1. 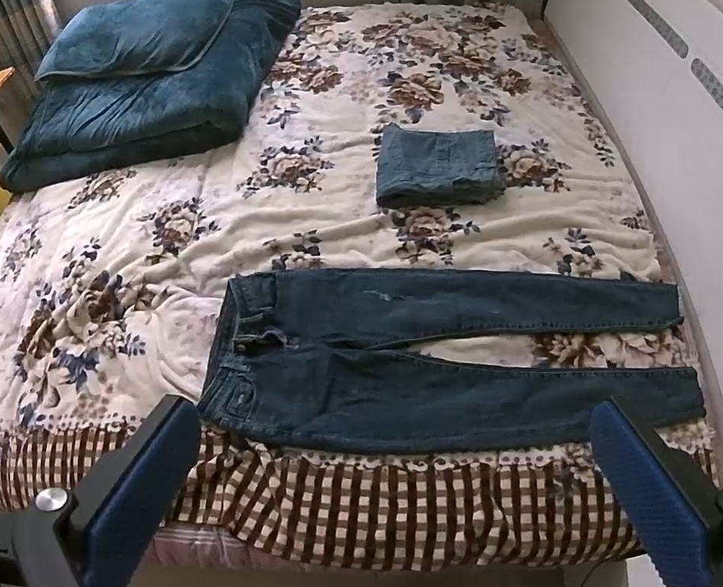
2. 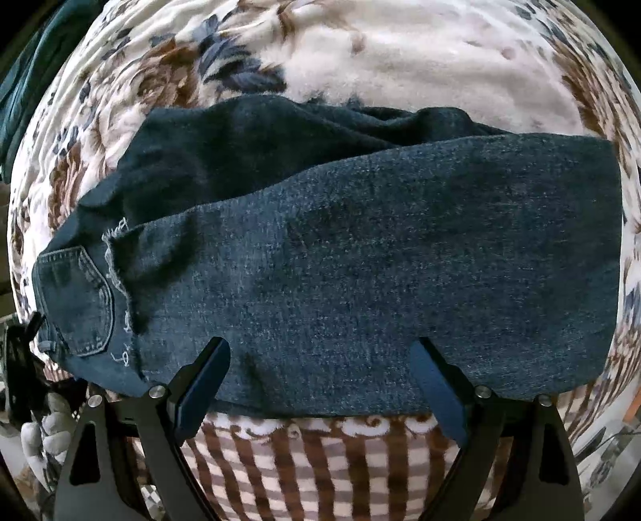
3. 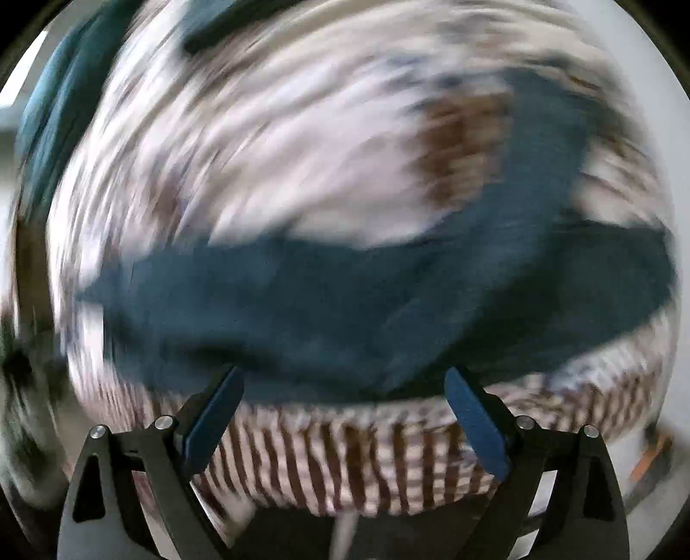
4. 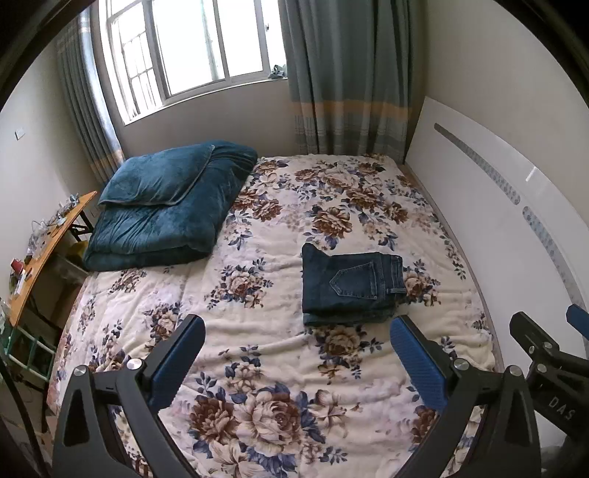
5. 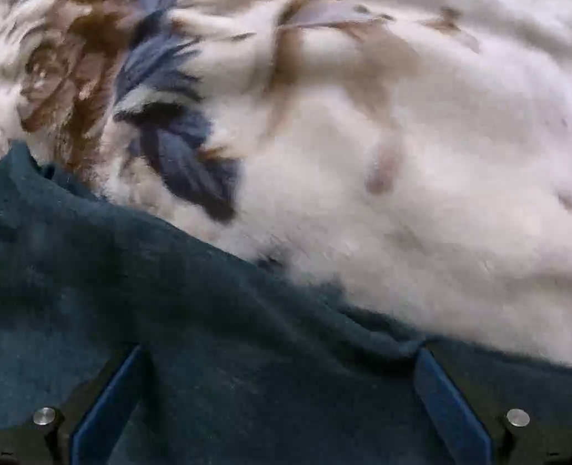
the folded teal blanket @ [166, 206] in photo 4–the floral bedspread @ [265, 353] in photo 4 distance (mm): 706
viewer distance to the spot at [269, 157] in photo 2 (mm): 138
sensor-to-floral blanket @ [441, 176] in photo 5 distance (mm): 102
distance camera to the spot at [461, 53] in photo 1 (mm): 1279
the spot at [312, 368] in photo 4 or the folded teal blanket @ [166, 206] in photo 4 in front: spot at [312, 368] in photo 4
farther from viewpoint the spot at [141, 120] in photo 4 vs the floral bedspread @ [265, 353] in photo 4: spot at [141, 120] in photo 4
